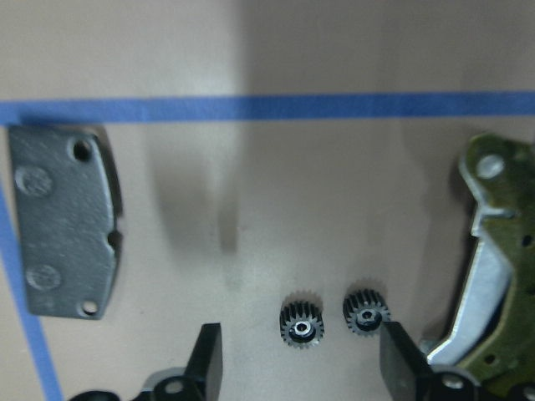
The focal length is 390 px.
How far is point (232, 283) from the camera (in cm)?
19.2
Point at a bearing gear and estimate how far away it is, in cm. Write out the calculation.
Location: (302, 323)
Opposite edges: (302, 301), (302, 348)
Size in the image = 348 − 301 = 47 px
Actual size ≈ 2.5 cm
Distance = focal length × actual size / size in the image = 390 × 2.5 / 47 = 20.7 cm
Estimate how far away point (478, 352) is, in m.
0.187
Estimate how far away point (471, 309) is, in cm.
18.4
